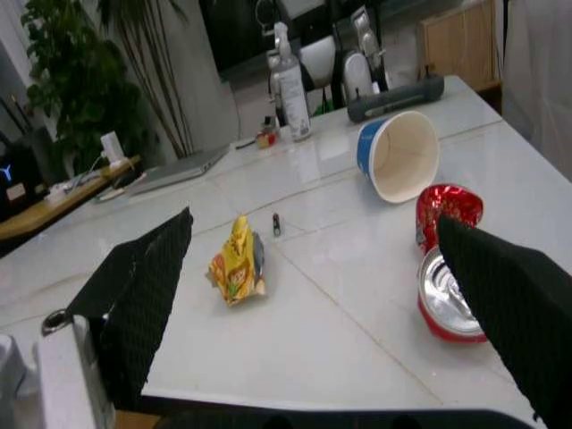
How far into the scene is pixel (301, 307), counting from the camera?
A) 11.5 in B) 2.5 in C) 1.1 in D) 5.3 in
A)
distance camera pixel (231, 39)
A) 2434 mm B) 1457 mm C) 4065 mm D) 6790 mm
A)
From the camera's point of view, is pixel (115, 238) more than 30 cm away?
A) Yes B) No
A)
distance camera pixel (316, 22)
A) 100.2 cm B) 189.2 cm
A)
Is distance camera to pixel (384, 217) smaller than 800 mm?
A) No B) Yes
B)
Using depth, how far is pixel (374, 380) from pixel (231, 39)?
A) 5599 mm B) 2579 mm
B)
